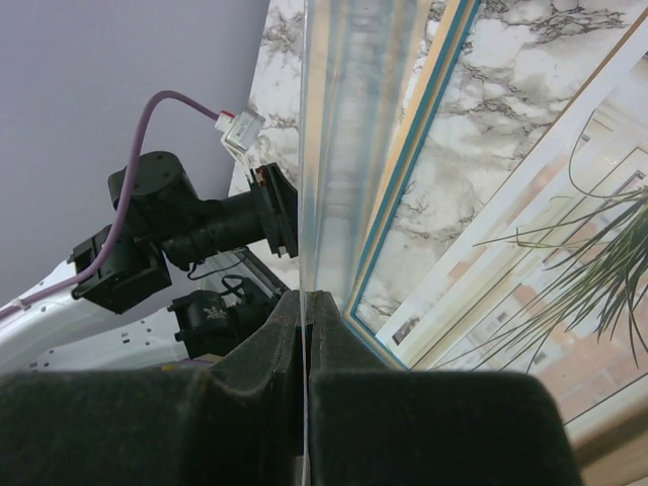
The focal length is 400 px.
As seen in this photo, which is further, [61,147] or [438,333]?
[61,147]

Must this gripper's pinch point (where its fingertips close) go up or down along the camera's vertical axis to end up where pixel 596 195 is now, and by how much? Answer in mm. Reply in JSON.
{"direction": "up", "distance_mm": 55}

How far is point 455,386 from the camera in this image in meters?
0.033

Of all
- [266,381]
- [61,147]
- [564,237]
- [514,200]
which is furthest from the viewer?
[61,147]

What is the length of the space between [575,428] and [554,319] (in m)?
0.081

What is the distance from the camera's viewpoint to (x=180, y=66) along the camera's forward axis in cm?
67.8

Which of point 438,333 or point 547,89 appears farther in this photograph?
point 438,333

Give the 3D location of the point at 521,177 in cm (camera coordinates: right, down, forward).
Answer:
(16.2, -5.6, 32.8)

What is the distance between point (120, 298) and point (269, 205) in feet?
0.585

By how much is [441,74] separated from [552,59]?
10.4cm

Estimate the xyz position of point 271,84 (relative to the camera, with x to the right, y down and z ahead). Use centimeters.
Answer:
(-9.0, -26.3, 64.8)

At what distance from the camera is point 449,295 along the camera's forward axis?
0.380 metres

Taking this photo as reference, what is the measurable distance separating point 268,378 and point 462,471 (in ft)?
0.146

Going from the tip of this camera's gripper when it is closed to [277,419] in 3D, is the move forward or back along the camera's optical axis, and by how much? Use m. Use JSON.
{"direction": "back", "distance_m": 0.093}

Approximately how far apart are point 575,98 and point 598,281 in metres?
0.138

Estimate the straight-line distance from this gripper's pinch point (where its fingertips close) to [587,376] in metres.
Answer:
0.253

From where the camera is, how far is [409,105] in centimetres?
42.5

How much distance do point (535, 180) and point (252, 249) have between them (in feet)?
1.577

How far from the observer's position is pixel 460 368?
36.9 centimetres

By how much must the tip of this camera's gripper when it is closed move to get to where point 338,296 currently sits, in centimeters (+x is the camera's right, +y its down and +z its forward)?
(2.2, 5.0, 39.3)

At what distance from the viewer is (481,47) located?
0.362 meters

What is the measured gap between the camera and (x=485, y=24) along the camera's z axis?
1.178 feet

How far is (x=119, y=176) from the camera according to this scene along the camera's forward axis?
1.174 feet

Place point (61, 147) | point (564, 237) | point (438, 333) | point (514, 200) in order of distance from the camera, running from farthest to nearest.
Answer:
point (61, 147) > point (438, 333) > point (514, 200) > point (564, 237)

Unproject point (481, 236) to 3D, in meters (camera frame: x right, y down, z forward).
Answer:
(0.138, -0.008, 0.355)

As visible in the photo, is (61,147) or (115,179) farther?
(61,147)

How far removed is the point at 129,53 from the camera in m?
0.628
